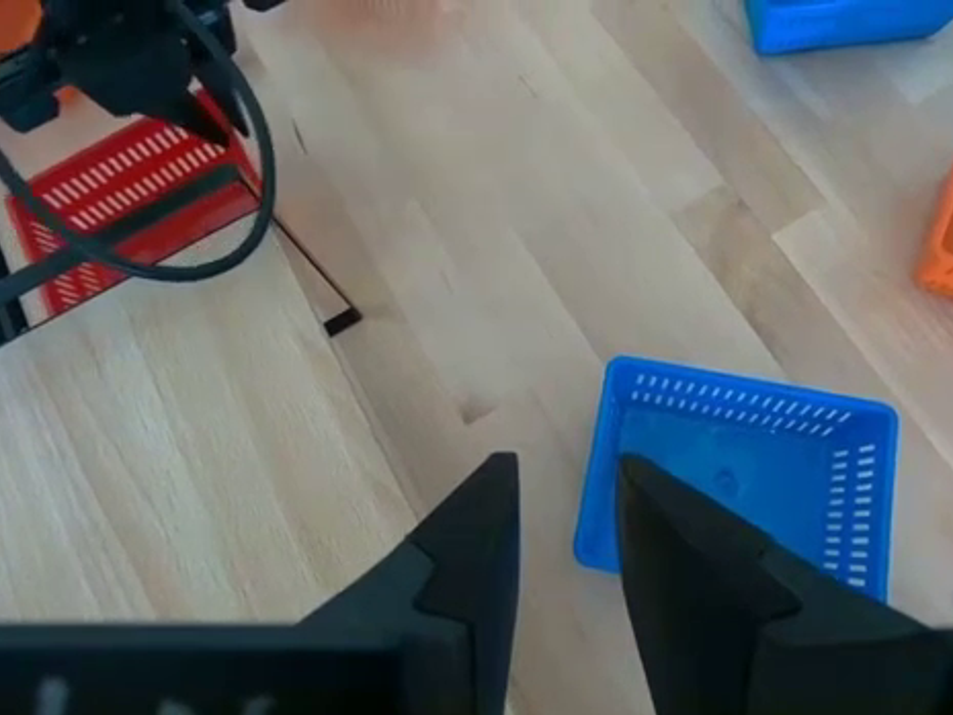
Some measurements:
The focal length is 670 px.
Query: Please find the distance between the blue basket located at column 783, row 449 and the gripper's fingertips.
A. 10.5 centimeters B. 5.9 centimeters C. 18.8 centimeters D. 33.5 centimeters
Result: D
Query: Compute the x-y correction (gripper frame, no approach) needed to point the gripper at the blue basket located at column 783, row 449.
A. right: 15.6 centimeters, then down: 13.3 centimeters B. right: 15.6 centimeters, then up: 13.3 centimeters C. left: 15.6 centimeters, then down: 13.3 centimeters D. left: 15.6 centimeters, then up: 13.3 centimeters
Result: A
